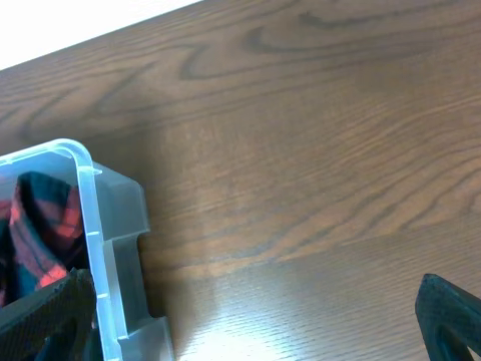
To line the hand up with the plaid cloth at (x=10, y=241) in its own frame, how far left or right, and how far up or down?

left 199 mm; down 83 mm

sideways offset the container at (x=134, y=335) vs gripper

left 109 mm

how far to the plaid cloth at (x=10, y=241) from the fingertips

258 mm

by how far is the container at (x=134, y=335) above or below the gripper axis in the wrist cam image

down 176 mm

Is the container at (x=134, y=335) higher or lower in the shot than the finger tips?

lower

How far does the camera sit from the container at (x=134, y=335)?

289 mm

